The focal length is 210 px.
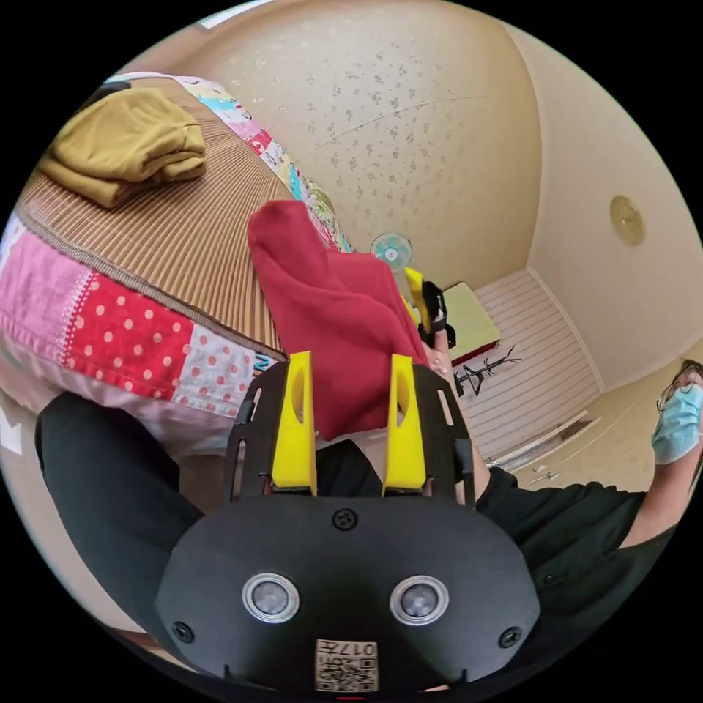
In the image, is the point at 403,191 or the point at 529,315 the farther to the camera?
the point at 529,315

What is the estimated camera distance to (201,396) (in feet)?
0.77

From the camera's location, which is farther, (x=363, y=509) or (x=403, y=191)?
(x=403, y=191)

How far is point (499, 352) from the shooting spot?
8.953 ft

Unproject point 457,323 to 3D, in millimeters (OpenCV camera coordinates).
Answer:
(1499, -520, 2795)

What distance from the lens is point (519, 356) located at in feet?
8.36

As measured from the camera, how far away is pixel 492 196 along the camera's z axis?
1810mm

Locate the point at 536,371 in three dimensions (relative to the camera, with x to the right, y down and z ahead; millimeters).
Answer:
(2670, 184, 2355)

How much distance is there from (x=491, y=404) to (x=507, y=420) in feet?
1.11

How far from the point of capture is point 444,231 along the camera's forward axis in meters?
2.26

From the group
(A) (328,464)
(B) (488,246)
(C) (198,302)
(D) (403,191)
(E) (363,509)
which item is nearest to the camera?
(E) (363,509)

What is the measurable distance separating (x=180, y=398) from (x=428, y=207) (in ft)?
9.15

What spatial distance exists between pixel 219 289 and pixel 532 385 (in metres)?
3.50

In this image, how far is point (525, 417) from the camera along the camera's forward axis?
89.48 inches

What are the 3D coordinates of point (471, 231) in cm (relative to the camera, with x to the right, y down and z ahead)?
(160.4, -174.7, 227.7)

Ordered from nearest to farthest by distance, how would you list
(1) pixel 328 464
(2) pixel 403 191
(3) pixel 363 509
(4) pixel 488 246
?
1. (3) pixel 363 509
2. (1) pixel 328 464
3. (2) pixel 403 191
4. (4) pixel 488 246

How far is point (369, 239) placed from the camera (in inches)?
89.38

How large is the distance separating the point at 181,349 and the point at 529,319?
12.845 ft

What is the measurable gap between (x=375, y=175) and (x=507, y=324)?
9.322ft

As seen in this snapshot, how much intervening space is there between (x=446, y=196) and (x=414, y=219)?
49.3 cm

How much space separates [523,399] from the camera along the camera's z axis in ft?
7.74

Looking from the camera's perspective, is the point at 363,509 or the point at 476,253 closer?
the point at 363,509

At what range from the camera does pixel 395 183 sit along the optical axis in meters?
1.72
